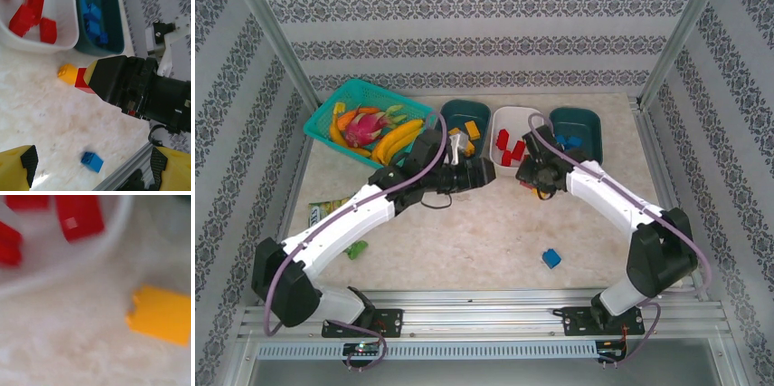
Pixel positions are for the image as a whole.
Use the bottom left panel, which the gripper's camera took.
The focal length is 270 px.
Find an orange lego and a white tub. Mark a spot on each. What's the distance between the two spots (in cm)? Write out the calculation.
Orange lego: pixel (164, 315), depth: about 17.4 cm
White tub: pixel (118, 225), depth: about 14.7 cm
Gap in the image plane: about 6.0 cm
Depth gap = 17.4 - 14.7 = 2.7 cm
Straight-line distance = sqrt(gap in the image plane^2 + depth gap^2) = sqrt(6.0^2 + 2.7^2) = 6.6 cm
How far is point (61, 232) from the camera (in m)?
0.223
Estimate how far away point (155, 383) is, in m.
0.208
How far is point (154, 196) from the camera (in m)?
0.201
